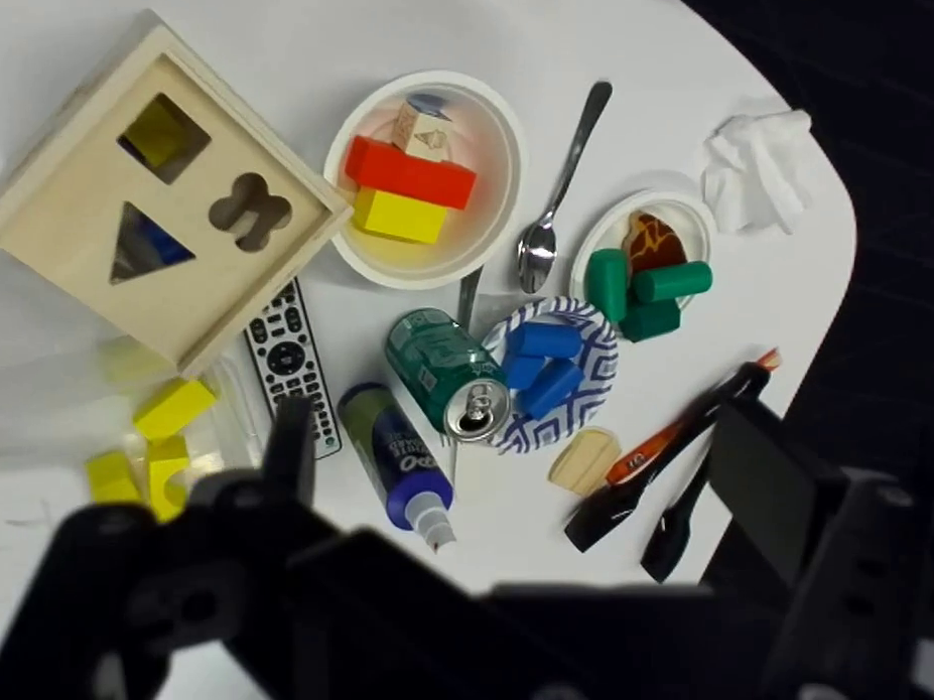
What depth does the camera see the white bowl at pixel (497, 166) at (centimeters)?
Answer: Close to 54 centimeters.
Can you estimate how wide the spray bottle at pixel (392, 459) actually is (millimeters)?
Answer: It measures about 47 millimeters.
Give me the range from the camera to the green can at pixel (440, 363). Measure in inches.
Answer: Approximately 21 inches.
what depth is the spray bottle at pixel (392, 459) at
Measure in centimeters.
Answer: About 54 centimeters.
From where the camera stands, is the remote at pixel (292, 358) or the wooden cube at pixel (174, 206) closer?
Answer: The wooden cube, it seems.
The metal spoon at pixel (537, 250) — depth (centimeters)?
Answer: Estimated at 60 centimeters.
